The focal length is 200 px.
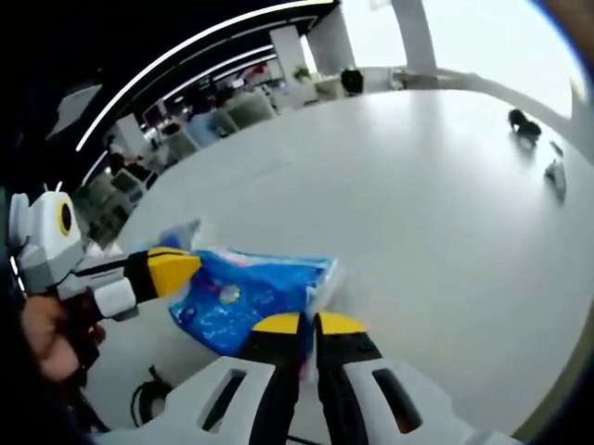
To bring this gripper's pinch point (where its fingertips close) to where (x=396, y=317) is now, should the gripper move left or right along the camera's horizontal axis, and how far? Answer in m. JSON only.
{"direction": "right", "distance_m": 0.072}

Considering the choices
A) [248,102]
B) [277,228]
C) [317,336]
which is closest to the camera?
[317,336]

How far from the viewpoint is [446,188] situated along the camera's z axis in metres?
0.242

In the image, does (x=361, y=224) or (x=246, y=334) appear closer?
(x=246, y=334)

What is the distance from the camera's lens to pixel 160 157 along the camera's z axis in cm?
245.6

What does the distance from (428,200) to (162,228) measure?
0.557m

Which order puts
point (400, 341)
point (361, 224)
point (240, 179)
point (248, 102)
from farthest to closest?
point (248, 102), point (240, 179), point (361, 224), point (400, 341)

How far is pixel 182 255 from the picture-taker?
0.147 meters

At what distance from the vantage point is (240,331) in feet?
0.389

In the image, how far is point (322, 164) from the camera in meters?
0.377

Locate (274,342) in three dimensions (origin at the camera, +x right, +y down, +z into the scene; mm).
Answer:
(-14, 50, 73)

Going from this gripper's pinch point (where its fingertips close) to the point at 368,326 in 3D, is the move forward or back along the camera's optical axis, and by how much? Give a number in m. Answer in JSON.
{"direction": "forward", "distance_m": 0.027}

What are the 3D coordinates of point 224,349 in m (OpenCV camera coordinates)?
(-0.057, 0.086, 0.109)

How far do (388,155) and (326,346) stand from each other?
0.366 m

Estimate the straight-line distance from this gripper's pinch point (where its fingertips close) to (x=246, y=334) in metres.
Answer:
0.057

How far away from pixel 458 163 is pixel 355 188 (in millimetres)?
220

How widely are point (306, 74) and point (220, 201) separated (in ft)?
11.126

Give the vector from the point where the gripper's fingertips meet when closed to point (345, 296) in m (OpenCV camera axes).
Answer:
(0.028, 0.015, 0.056)

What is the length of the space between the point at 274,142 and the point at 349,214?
42.0 cm

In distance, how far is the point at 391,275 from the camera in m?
0.184

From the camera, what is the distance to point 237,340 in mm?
114

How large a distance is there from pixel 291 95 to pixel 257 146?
8.686ft

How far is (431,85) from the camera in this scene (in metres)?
1.381

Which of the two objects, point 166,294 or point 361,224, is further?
point 361,224

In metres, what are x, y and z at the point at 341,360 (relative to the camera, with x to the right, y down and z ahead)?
(0.014, 0.053, 0.063)

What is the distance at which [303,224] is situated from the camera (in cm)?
27.1

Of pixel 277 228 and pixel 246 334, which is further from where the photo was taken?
pixel 277 228
